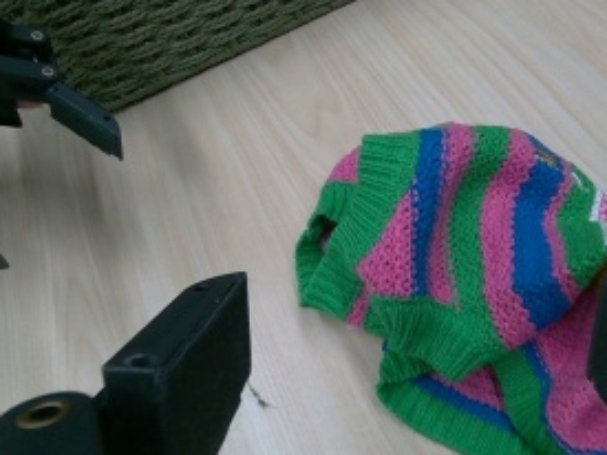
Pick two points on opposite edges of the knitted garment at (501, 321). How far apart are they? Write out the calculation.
Actual size ~ 12.8 cm
Endpoints: (445, 442), (573, 167)
Size in pixels = sqrt((573 - 445)**2 + (442 - 167)**2) = 303 px
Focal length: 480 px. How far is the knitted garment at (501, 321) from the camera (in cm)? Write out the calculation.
Depth = focal length * actual size / size in pixels = 480 * 12.8 / 303 = 20.3 cm
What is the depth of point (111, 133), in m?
0.240
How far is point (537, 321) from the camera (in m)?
0.179
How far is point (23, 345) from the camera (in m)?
0.262
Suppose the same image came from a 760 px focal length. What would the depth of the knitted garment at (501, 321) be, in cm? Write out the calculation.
Depth = focal length * actual size / size in pixels = 760 * 12.8 / 303 = 32.1 cm
